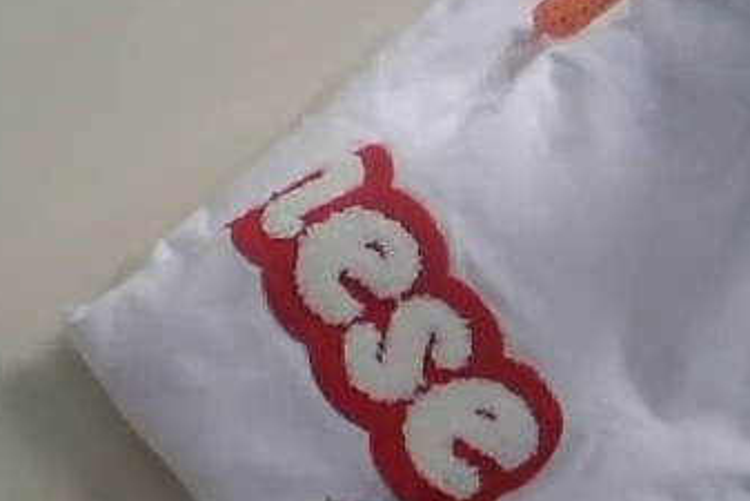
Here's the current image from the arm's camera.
(1) What's the overall length of the logo at x=461, y=421, in cm? Leave out the unit.
Solution: 13.9
(2) Determine the physical width of the logo at x=461, y=421. Report lengths in cm. Leave out the unit.
Solution: 6.8
(3) Is the small orange neck tag at x=566, y=12 nearer to the camera than the logo at x=461, y=421, or the other way round?
Solution: logo
